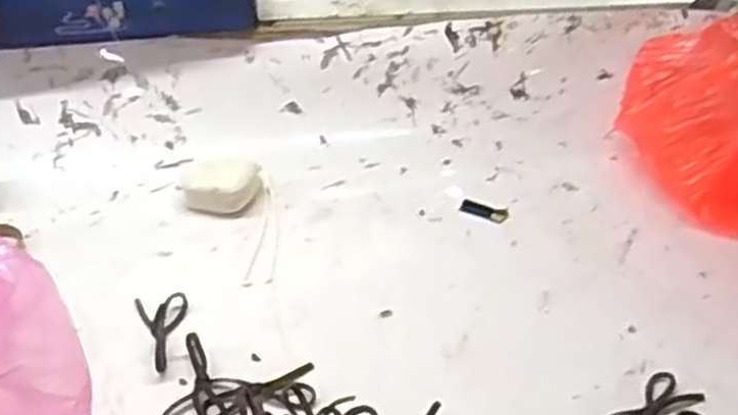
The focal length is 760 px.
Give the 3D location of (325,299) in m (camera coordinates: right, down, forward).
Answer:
(-0.032, 0.068, 0.562)

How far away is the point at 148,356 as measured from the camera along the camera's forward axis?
1.671 ft

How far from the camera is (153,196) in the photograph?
65.7cm

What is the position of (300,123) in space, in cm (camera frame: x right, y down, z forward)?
(-6.4, -7.8, 72.2)

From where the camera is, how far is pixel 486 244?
0.624 meters

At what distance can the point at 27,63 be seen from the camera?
0.666 metres

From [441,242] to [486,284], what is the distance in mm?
59

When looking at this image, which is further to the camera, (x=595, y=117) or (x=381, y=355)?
(x=595, y=117)

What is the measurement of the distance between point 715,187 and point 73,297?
1.759 feet

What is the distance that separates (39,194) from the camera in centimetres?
64.5

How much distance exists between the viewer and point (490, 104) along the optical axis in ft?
2.462

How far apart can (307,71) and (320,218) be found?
0.509 ft

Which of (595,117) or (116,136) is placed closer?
(116,136)

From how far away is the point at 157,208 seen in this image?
2.119ft

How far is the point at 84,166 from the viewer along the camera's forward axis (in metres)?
0.667

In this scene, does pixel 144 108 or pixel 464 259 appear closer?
pixel 464 259

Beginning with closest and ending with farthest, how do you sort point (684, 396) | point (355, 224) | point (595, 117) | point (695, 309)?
point (684, 396) < point (695, 309) < point (355, 224) < point (595, 117)

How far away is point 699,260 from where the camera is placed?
0.618 meters

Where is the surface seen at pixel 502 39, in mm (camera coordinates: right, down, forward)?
(132, -166, 762)

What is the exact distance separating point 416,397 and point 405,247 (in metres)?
0.151

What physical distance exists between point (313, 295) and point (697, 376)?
27.7 centimetres

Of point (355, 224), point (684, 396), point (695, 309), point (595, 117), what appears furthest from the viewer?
point (595, 117)
